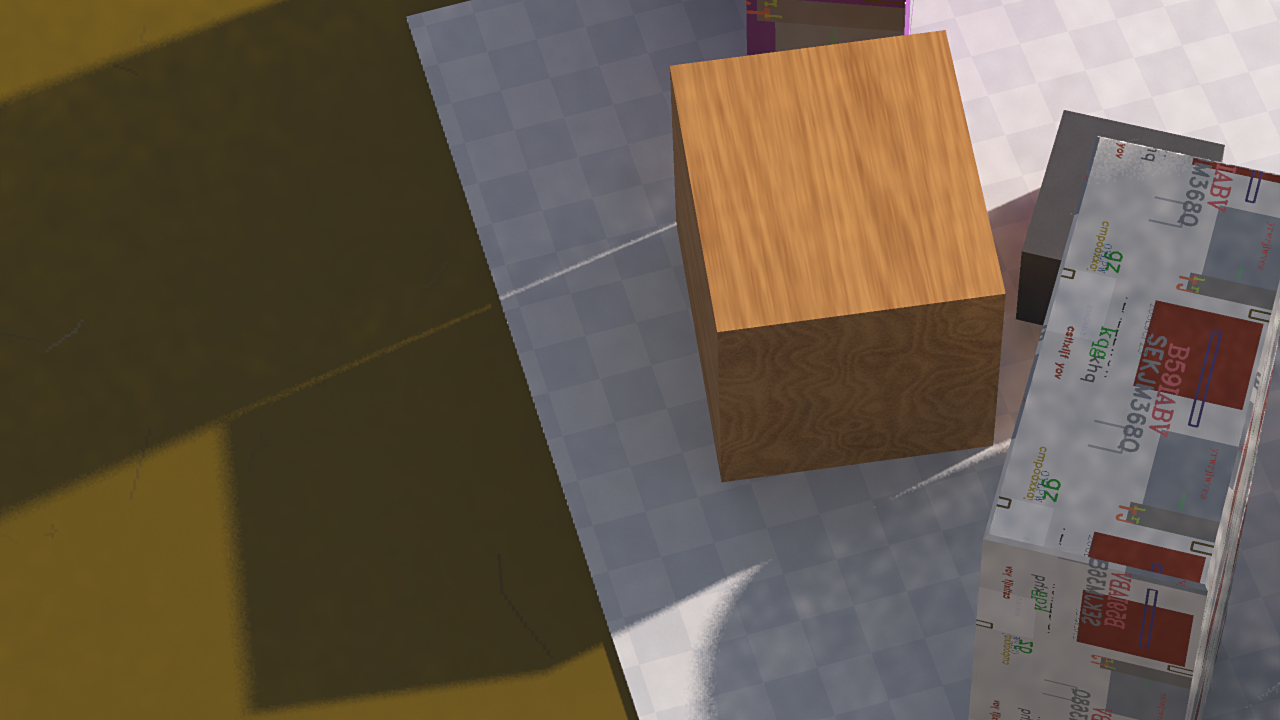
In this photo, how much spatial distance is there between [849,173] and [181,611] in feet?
0.594

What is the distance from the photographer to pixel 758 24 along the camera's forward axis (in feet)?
3.084

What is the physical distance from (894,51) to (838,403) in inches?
3.20

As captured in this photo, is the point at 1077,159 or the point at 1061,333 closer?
the point at 1061,333

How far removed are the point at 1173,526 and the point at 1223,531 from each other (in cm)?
1.1

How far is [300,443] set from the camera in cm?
92.6

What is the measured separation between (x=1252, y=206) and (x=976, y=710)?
11.0 centimetres

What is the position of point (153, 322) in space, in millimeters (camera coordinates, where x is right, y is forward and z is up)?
(-116, 945, 9)

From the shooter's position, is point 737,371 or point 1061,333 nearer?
point 1061,333

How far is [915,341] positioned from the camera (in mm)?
876

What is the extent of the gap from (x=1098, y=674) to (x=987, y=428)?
180 millimetres

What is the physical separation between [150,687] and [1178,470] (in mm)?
278

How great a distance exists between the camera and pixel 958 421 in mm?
907

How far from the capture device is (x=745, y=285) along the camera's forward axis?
2.848ft

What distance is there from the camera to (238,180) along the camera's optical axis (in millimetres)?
967

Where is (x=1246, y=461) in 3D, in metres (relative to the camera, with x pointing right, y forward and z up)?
(0.116, 0.760, -0.019)

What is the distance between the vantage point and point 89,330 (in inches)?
37.19

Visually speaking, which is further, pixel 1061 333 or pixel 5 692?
pixel 5 692

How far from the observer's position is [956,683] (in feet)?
2.902

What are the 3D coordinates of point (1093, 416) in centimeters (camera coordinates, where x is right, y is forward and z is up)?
(8.2, 72.0, -1.0)

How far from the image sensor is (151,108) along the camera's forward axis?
3.214ft
